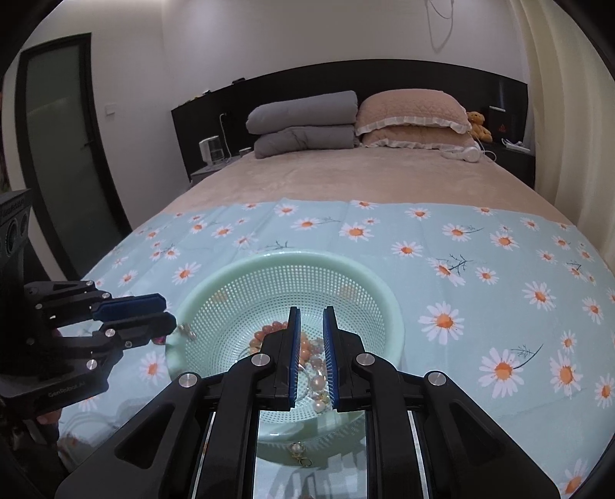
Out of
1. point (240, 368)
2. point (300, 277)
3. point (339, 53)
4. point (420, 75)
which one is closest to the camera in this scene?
point (240, 368)

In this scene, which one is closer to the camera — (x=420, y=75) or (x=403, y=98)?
(x=403, y=98)

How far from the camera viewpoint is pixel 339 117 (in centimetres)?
109.4

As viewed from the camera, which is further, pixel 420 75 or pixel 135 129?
pixel 135 129

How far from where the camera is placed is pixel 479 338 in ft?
0.667

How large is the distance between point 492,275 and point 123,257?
2.684 feet

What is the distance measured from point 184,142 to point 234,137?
1.926 feet

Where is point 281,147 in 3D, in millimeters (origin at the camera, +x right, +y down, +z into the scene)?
(-142, -607, 1230)

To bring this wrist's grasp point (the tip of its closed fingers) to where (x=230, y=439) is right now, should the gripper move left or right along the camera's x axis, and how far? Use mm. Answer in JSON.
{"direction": "left", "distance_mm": 21}

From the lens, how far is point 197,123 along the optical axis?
1686mm

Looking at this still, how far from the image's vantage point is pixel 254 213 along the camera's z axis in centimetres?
56.6

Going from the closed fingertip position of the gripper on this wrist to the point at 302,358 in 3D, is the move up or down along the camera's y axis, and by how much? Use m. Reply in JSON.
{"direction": "down", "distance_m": 0.070}

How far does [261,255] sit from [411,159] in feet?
2.857

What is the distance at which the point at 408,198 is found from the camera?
1.732ft

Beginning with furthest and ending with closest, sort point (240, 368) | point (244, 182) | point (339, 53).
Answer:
point (339, 53)
point (244, 182)
point (240, 368)

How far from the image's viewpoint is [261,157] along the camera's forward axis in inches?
50.30

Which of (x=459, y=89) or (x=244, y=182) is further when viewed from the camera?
(x=459, y=89)

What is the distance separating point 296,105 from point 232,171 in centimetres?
51.2

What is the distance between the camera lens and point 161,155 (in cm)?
168.8

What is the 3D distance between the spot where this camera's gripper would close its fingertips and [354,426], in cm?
13.0

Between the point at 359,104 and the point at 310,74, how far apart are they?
0.433m

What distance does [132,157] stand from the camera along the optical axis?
1.404 meters

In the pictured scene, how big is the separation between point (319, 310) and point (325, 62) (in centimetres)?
166.2

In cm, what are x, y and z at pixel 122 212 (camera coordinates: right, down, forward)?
(-141.0, -33.3, 138.4)

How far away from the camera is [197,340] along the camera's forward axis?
0.678 feet

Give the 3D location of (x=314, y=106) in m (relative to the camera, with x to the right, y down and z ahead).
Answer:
(0.044, -0.799, 1.088)

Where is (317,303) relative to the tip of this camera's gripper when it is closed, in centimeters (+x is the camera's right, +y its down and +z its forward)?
(1.2, 2.2, 15.7)
